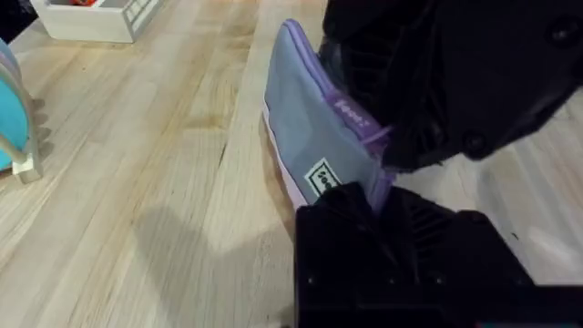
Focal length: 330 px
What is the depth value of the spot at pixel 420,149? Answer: about 15.8 cm
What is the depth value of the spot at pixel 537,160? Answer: about 31.5 cm
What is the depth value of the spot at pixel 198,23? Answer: about 47.2 cm
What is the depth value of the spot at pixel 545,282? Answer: about 23.9 cm
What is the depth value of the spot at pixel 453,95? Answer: about 12.1 cm
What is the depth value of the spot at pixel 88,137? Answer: about 32.7 cm
